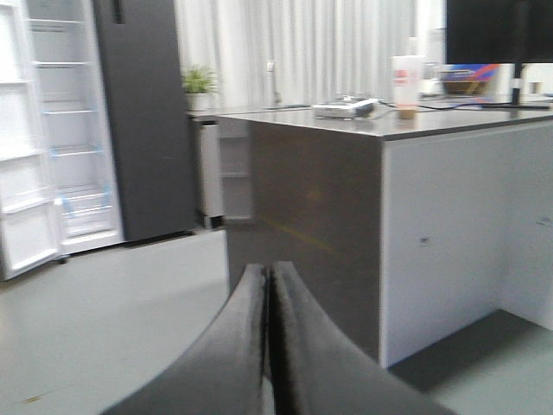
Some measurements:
Input: Estimate how far from the lens the surface at (x=79, y=212) is. A rough figure will do.
Output: 2.7 m
Input: camera to the surface at (x=159, y=354) distance pls
A rough figure will do.
Output: 1.7 m
Input: Next, the distance between the surface at (x=254, y=184) and the surface at (x=99, y=271). A rough figure will do.
Output: 1.4 m
Input: Could you figure out which of the surface at (x=301, y=299) and the surface at (x=254, y=184) is farther away?
Output: the surface at (x=254, y=184)
Input: What distance is there between the surface at (x=301, y=299) and the surface at (x=159, y=354)? A rough figure will do.
Output: 1.7 m
Input: Camera-to-surface at (x=89, y=366) range? A rough figure will do.
Output: 1.6 m
Input: What depth does the camera see the surface at (x=99, y=271) at? A rough figure will do.
Output: 2.4 m
